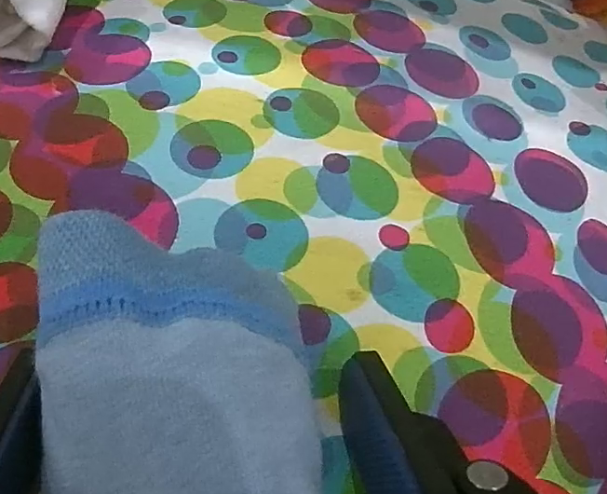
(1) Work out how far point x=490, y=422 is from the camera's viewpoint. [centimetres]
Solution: about 13.0 centimetres
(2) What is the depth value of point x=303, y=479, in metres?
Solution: about 0.079 metres
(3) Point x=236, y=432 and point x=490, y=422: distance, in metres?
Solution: about 0.076 metres
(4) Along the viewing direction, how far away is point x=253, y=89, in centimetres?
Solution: about 18.5 centimetres
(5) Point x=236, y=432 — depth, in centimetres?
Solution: about 7.9 centimetres
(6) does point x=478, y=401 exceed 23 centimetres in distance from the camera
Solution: no
